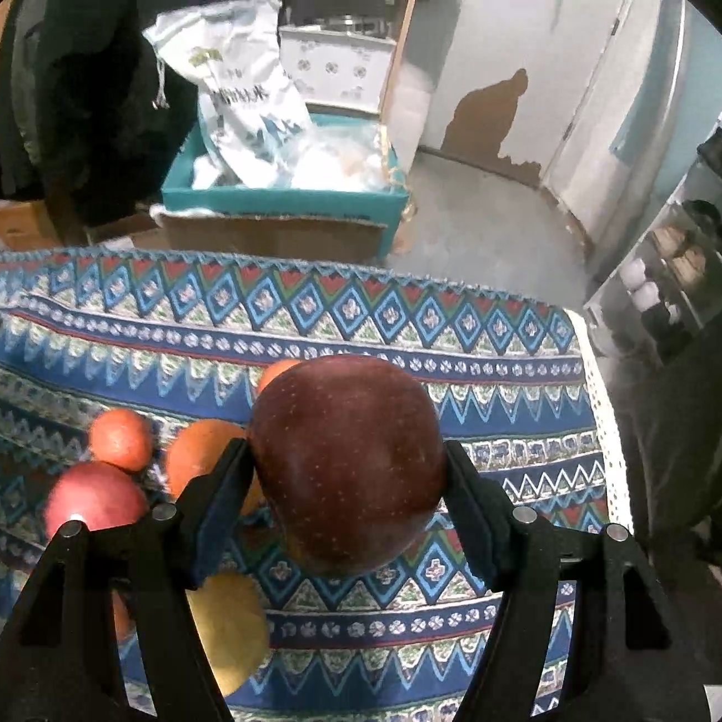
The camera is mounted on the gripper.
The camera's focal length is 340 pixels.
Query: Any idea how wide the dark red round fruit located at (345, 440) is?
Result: 0.056 m
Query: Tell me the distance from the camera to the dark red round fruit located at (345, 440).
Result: 0.085 m
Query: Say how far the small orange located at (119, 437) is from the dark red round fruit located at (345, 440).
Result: 0.175 m
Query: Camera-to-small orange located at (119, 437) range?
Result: 0.181 m
